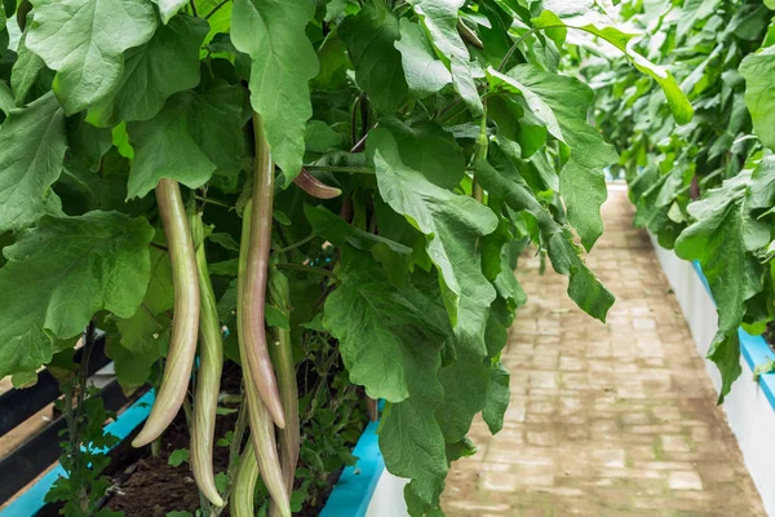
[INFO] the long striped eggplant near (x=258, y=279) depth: 1.6 metres.
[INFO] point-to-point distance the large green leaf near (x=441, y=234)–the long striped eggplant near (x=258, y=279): 0.2 metres.
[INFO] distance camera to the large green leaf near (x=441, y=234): 1.6 metres.
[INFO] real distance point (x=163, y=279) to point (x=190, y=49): 0.4 metres.
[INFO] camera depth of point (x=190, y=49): 1.6 metres.
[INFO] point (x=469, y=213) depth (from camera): 1.6 metres.
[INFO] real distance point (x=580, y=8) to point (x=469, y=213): 0.3 metres.
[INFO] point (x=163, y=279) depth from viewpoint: 1.9 metres.
